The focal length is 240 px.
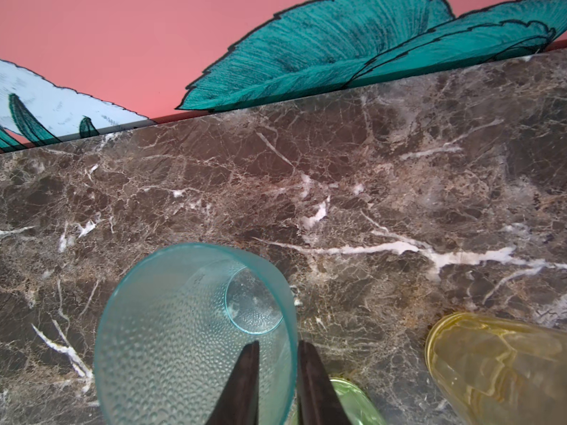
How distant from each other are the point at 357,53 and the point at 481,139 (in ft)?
0.390

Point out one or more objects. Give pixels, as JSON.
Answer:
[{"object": "teal glass", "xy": [192, 331]}, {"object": "short green glass", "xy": [358, 403]}]

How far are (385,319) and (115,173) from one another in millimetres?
271

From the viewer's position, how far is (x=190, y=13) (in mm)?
157

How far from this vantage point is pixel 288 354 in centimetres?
10.1

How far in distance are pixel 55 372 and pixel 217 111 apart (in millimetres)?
276

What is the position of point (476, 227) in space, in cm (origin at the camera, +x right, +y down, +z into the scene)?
(14.9, 1.1, 18.9)

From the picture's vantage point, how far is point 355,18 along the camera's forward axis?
176 mm

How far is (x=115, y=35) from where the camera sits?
6.44 inches

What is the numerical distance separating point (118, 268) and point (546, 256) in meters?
0.347

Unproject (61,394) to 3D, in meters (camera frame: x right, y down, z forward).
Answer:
(-0.201, 0.153, 0.203)

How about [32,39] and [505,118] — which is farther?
[505,118]

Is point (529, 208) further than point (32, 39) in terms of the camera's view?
Yes

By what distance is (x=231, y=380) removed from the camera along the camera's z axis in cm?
6.9

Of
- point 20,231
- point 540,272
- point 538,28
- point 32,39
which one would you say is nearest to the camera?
point 32,39

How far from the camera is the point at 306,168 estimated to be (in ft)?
0.686

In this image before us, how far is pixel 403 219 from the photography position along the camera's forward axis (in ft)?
0.640

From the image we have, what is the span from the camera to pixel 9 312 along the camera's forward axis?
0.220 m
